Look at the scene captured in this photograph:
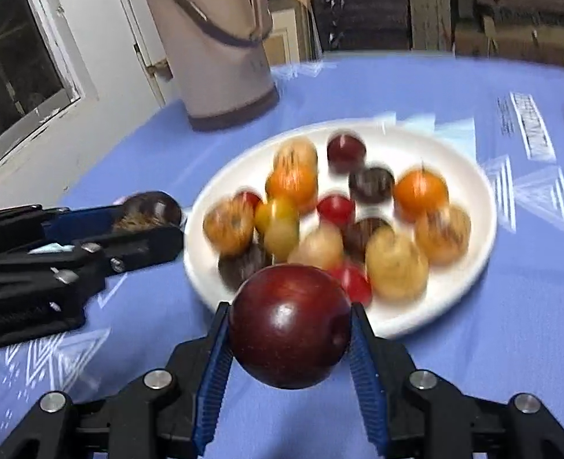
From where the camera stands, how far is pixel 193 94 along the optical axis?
1.675 feet

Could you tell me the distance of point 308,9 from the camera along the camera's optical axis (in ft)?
4.062

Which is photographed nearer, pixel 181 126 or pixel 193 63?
pixel 193 63

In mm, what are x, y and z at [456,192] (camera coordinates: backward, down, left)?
(-281, -31, -150)

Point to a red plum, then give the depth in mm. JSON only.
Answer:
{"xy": [290, 325], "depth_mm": 102}

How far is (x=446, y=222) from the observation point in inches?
8.58

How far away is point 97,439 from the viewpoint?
0.064 meters

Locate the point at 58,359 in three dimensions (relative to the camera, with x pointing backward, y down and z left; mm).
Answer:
(-271, 123, 211)

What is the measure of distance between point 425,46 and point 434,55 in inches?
1.93

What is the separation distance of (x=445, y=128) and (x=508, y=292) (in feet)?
0.790

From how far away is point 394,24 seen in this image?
1173 mm

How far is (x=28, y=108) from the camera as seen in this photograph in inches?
45.01

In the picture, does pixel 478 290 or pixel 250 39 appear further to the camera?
pixel 250 39

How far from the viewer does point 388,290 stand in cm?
21.1

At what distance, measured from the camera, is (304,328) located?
10.2 cm

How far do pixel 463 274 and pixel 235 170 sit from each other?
243mm

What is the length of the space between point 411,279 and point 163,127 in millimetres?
543

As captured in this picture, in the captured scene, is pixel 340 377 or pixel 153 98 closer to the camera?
pixel 340 377
